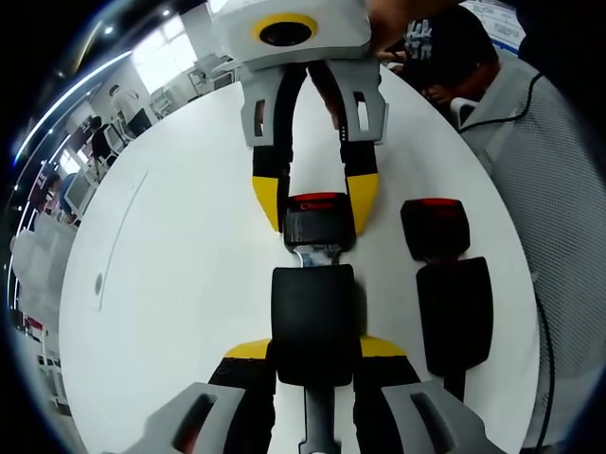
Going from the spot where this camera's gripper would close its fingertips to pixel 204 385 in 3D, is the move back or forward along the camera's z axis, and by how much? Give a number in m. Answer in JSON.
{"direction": "back", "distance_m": 0.064}

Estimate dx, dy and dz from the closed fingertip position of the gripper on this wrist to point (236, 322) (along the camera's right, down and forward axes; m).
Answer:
(-0.062, 0.005, 0.023)

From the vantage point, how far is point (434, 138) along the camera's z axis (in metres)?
0.201

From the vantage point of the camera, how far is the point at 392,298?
13.1 centimetres

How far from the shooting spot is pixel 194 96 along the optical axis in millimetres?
2527

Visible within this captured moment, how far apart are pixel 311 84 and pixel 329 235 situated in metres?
0.369

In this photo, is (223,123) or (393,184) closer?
(393,184)

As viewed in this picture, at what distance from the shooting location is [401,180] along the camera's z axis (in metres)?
0.176

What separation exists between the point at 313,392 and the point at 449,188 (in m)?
0.210

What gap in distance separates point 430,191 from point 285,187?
0.136 metres

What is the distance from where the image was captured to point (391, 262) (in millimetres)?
143

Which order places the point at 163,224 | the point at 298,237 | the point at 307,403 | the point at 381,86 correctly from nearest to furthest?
the point at 307,403 < the point at 298,237 < the point at 163,224 < the point at 381,86

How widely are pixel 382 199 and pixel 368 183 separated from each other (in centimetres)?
5.0

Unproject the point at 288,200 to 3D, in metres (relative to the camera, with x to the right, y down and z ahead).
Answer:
(-0.018, -0.030, 0.153)

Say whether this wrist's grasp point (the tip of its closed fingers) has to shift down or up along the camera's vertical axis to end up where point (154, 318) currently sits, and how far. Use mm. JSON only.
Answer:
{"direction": "down", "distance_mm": 22}

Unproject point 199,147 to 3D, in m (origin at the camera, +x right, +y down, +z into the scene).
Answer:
(-0.188, -0.155, 0.271)

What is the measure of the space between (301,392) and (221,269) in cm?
12.0

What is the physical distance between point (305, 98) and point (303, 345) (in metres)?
0.359

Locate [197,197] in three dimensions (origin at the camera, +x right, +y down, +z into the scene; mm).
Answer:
(-138, -51, 210)

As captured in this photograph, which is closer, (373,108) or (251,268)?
(373,108)

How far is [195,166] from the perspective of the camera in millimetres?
243

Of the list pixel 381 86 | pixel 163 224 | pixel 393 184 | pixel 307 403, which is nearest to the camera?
pixel 307 403

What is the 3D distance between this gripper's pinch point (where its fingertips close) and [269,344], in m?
0.033

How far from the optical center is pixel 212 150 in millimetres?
253

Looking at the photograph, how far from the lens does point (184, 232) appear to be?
189 millimetres

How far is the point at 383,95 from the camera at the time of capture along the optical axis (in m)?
0.269

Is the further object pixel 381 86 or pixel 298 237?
pixel 381 86
